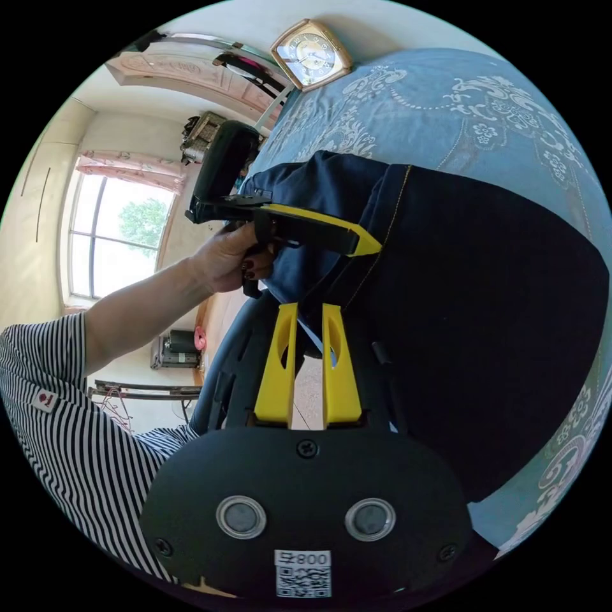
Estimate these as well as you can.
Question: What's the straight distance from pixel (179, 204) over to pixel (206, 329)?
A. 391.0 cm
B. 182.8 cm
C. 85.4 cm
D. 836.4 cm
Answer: A.

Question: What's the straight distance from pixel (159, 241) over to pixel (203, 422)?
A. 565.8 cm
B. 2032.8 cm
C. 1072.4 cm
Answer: A.

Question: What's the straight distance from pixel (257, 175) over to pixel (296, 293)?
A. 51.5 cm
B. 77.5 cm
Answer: B.

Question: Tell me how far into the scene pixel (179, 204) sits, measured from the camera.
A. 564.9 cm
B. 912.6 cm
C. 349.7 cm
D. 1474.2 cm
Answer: C.

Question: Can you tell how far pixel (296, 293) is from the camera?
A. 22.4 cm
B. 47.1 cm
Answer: B.

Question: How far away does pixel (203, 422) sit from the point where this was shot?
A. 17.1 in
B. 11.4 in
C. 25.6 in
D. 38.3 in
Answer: A.

